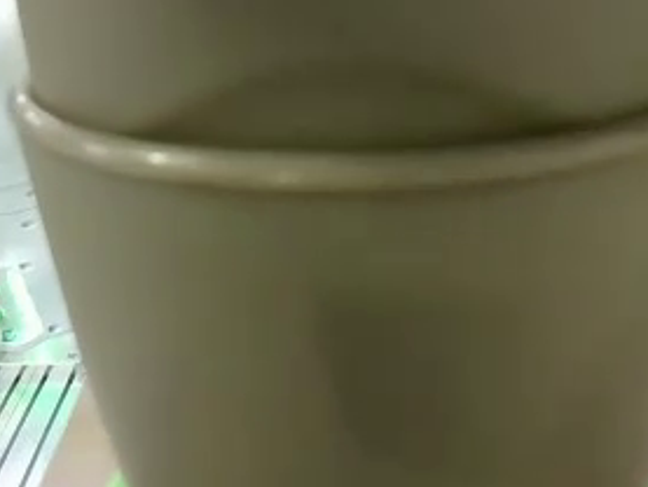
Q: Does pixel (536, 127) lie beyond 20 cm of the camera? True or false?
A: false
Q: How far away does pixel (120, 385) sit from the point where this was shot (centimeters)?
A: 8.2 cm
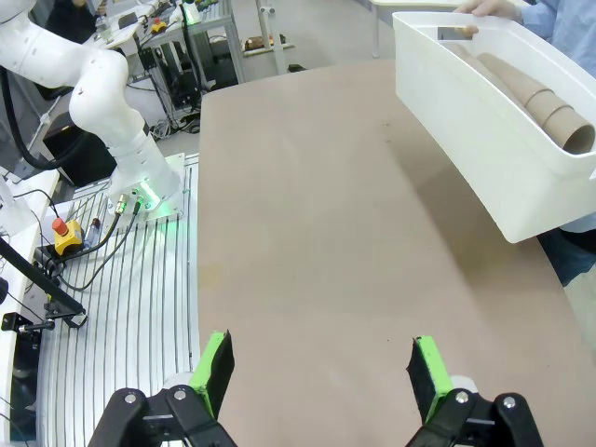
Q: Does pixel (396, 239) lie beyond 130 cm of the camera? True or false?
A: false
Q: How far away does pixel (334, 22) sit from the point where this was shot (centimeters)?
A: 325.7 cm
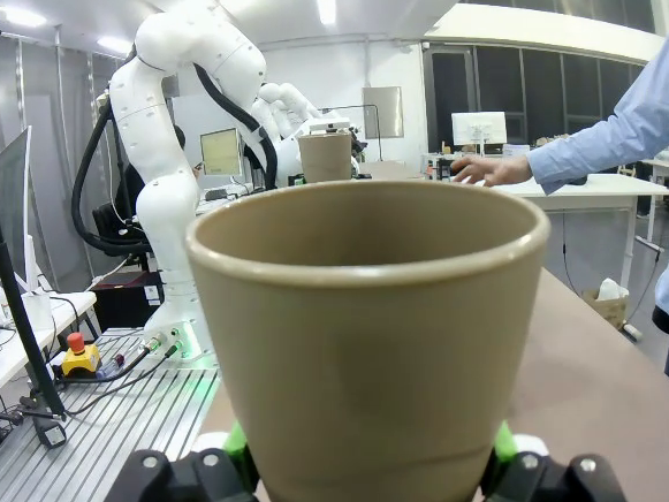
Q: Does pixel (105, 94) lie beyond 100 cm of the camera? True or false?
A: true
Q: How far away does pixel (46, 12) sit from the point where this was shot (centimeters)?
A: 251.3 cm
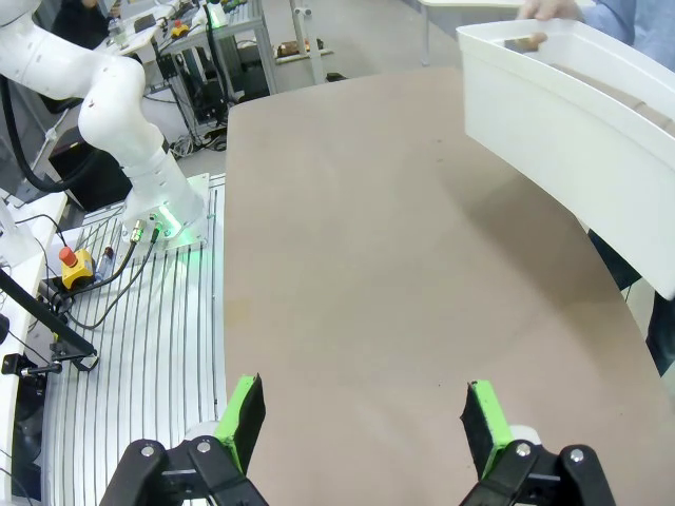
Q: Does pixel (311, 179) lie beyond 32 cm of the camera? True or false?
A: true
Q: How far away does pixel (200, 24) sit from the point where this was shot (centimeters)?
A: 175.3 cm
